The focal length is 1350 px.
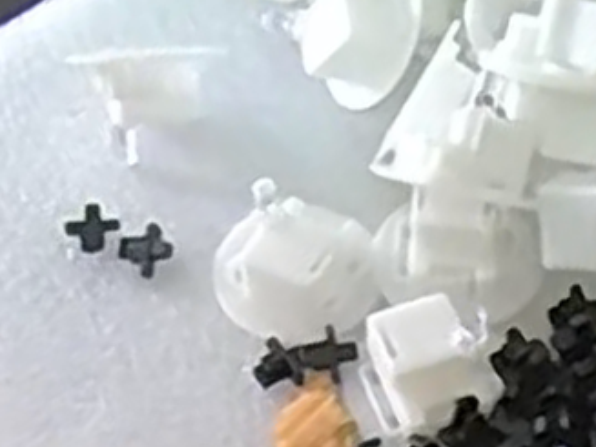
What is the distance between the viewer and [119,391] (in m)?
0.256

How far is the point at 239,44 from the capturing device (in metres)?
0.308

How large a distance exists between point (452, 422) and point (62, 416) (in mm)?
73

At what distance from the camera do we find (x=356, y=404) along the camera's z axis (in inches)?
9.67

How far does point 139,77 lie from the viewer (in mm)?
275

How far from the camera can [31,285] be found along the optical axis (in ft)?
0.888

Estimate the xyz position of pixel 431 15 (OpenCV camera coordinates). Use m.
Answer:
(0.027, -0.042, 0.274)

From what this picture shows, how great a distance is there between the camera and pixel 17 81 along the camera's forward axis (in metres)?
0.304

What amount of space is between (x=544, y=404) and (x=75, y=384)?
0.286 feet

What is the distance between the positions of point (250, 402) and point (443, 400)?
0.121ft

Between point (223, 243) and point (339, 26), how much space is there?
0.050m

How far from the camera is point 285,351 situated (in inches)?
9.98

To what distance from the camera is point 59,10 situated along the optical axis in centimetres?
31.7

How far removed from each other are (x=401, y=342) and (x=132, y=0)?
12.4cm

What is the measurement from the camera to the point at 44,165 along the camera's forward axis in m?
0.291

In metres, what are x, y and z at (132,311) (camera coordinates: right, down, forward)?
(-0.033, 0.017, 0.266)

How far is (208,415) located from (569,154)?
0.272 ft

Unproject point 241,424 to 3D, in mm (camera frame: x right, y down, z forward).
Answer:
(-10, 37, 248)
